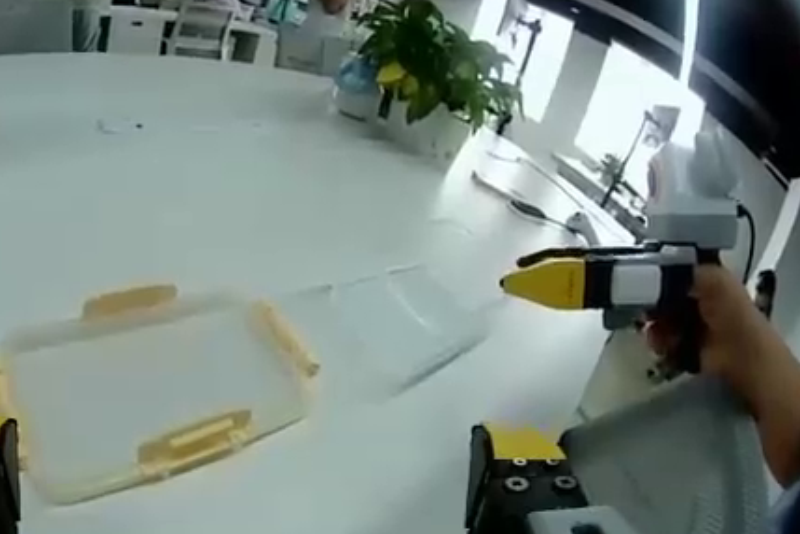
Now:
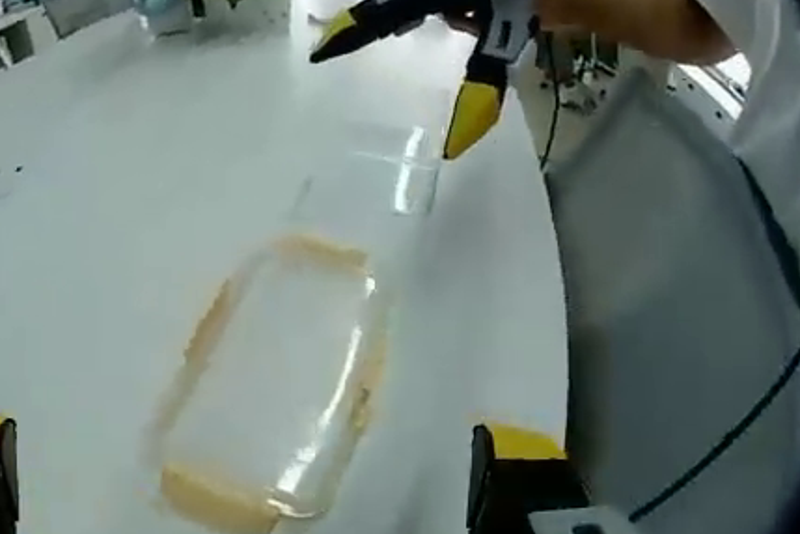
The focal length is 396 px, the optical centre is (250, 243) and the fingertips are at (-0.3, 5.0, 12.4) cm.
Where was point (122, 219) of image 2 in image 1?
[170, 208]
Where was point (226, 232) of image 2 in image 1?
[228, 271]
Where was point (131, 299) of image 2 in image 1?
[112, 257]
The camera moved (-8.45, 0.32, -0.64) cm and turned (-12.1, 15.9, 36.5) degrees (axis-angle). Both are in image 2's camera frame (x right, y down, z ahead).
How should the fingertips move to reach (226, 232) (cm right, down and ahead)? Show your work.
Match in image 1: (228, 271)
Lens distortion: small
Corrected for the turn = (228, 271) rotated by (12.1, -15.9, -36.5) degrees = (116, 235)
Parallax in x = 116 - 226 = -110 px
Pixels from centre = 116 - 250 = -134 px
Depth = (focal length * move right - pixels from centre * move ahead) / parallax = (396 * (-8.45) - (-134) * (-0.64)) / (-110) = (-3346.2 - 85.76) / (-110) = -3431.96 / (-110) = 31.2 cm
Right of the camera = (x - centre x) * depth / focal length = (226 - 250) * 31.2 / 396 = -1.9 cm
Down from the camera = (y - centre y) * depth / focal length = (232 - 243) * 31.2 / 396 = -0.9 cm
Offset = (right, down, depth) - fingertips = (-1.9, -0.9, 31.2) - (-0.3, 5.0, 12.4) = (-1.6, -5.9, 18.8) cm
Between the fingers? no
